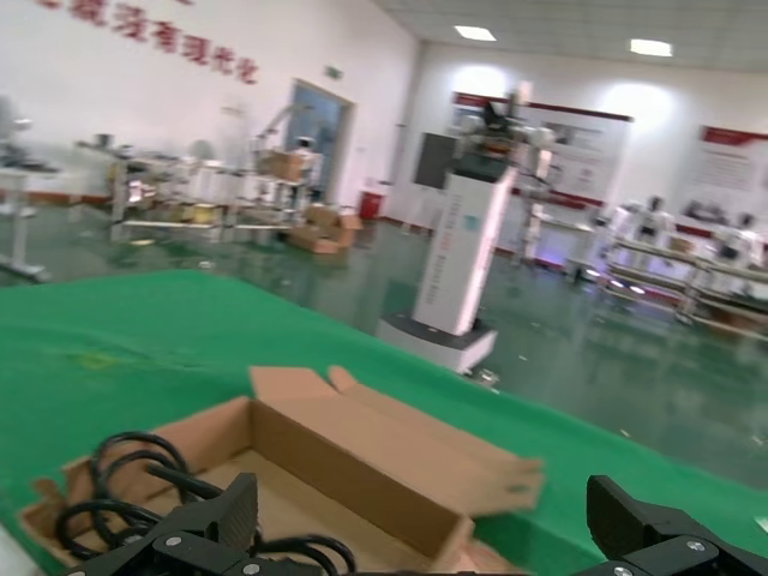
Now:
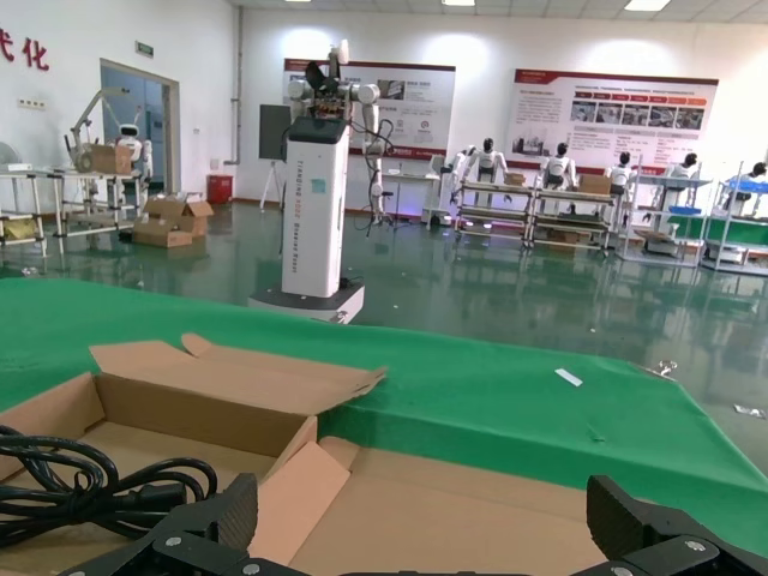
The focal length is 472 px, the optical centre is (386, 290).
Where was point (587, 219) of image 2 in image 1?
[764, 305]
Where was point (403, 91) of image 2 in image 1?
[571, 137]
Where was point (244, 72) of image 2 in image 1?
[415, 101]
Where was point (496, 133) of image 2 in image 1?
[666, 192]
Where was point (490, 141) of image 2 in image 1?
[658, 199]
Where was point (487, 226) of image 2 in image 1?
[638, 290]
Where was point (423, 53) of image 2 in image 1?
[600, 100]
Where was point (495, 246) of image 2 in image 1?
[641, 313]
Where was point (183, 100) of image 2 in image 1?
[356, 120]
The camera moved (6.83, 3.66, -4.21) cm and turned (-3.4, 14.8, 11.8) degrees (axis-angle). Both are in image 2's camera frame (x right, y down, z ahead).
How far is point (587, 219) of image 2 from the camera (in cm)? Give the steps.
In image 1: (764, 305)
Lens distortion: small
Without the rotation = (764, 305) rotated by (3.4, -14.8, -11.8) degrees = (590, 222)
Parallax in x = 590 - 587 = 3 px, too small to triangulate
Depth ≈ 586.7 cm
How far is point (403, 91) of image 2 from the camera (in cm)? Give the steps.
In image 1: (571, 137)
Lens distortion: small
Without the rotation = (571, 137) rotated by (3.4, -14.8, -11.8) degrees = (408, 93)
Parallax in x = 408 - 403 = 5 px, too small to triangulate
Depth ≈ 631.9 cm
